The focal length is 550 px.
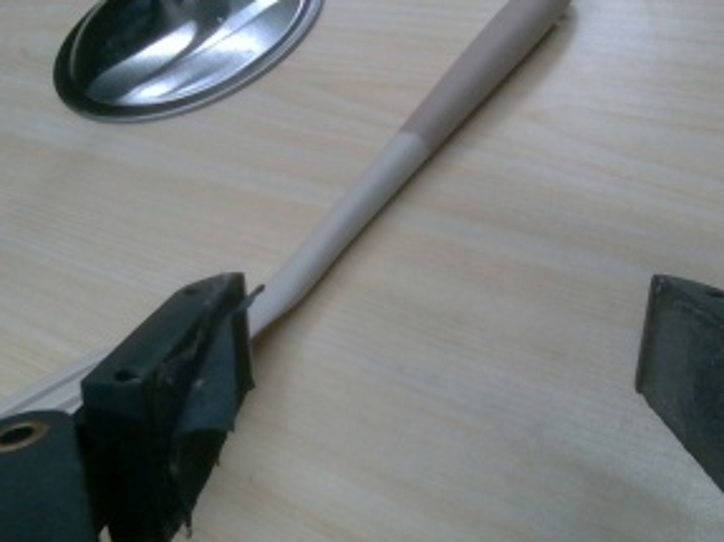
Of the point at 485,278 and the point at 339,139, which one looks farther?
the point at 339,139

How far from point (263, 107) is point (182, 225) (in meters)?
0.07

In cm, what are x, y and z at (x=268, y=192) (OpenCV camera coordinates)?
(-3.6, -3.0, 21.5)

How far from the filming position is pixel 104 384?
0.216 feet

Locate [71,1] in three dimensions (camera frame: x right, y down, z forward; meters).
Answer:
(-0.176, -0.164, 0.340)

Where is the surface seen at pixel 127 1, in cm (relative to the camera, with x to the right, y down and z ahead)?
(-12.6, -14.6, 30.1)

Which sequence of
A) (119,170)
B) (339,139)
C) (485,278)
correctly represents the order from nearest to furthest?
(485,278) → (339,139) → (119,170)

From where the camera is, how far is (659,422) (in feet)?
0.45

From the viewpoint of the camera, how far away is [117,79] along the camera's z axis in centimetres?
27.1

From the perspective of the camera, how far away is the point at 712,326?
0.08 metres

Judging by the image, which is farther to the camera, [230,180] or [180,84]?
[180,84]

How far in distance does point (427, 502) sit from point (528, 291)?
0.07 meters

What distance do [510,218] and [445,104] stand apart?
48mm

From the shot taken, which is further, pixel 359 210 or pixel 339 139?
pixel 339 139

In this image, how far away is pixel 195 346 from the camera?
3.14 inches

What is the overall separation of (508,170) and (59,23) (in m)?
0.29

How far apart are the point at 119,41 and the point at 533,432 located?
0.27 meters

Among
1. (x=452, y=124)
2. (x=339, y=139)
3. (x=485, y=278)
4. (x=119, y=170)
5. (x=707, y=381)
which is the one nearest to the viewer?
(x=707, y=381)

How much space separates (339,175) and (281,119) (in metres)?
0.04

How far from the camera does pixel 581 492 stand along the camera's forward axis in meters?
0.13

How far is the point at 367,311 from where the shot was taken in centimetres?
17.6

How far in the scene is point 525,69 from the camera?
0.22 meters

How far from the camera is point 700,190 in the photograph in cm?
16.9
